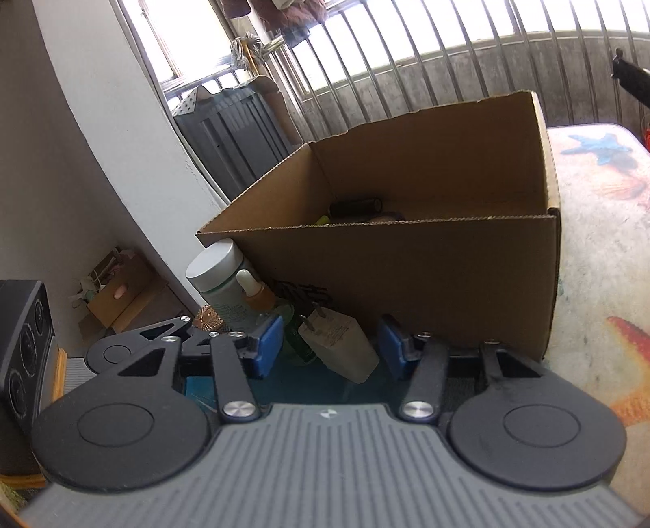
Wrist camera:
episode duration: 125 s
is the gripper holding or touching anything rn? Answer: Nothing gripped that I can see
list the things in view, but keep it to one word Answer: Boxes
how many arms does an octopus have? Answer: An octopus has eight arms.
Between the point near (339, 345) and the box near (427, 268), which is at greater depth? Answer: the point near (339, 345)
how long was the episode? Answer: The episode lasted 125 s.
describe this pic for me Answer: A gripper with blue-tipped fingers faces an open cardboard box on a table, with a white-lidded jar and a white block-like item in front of it and a metal railing behind.
